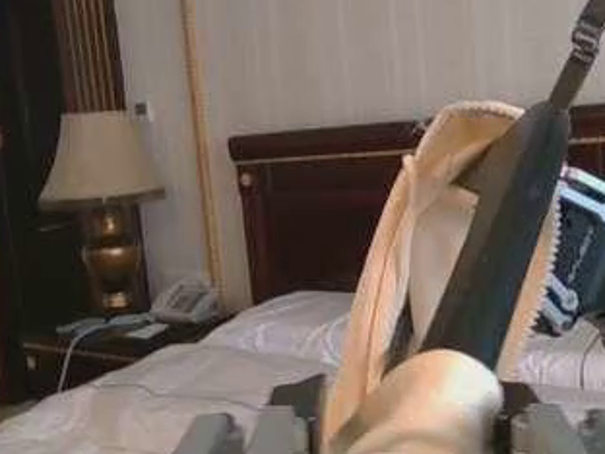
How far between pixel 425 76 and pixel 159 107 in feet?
3.605

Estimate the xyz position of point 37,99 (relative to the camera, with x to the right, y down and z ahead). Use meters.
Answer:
(-1.273, -0.614, 3.780)

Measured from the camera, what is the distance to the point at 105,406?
173.0 centimetres

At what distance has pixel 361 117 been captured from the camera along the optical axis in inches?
93.73

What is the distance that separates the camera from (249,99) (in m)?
2.631

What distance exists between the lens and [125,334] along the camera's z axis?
99.01 inches

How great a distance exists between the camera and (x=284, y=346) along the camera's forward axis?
6.943 feet

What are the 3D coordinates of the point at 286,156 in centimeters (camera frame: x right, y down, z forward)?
(-4.9, -22.9, 249.1)

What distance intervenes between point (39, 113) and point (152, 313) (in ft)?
5.296

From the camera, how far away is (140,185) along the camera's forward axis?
268.6 centimetres

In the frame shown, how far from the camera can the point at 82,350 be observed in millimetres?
2442

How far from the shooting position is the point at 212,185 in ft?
9.125

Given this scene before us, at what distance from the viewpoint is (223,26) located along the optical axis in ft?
8.678

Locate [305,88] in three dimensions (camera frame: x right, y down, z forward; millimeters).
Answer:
(13, -450, 2488)

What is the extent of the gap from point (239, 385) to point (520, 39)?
118.4 centimetres
